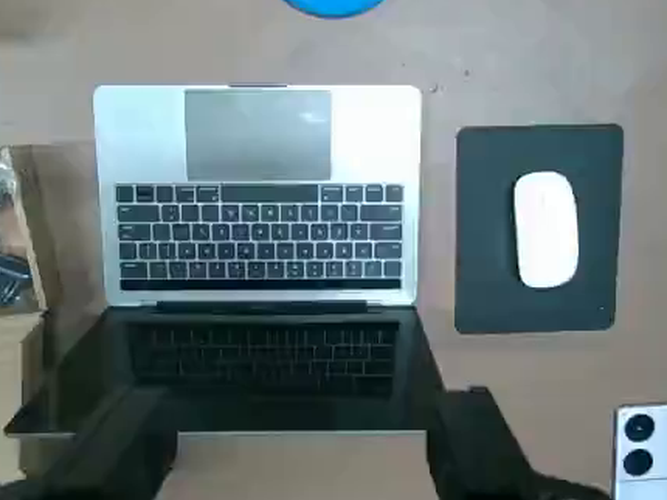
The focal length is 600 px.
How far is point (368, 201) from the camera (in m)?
0.579
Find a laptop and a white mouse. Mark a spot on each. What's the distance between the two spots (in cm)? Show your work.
Laptop: pixel (259, 205), depth ≈ 57.7 cm
White mouse: pixel (545, 210), depth ≈ 56.5 cm
Gap across the image ≈ 27.0 cm
Depth gap = 57.7 − 56.5 = 1.2 cm
Distance = √(gap across the image² + depth gap²) = √(27.0² + 1.2²) = 27.0 cm
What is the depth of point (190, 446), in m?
0.620
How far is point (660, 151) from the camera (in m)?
0.583
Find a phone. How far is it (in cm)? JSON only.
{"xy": [652, 432], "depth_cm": 62.8}
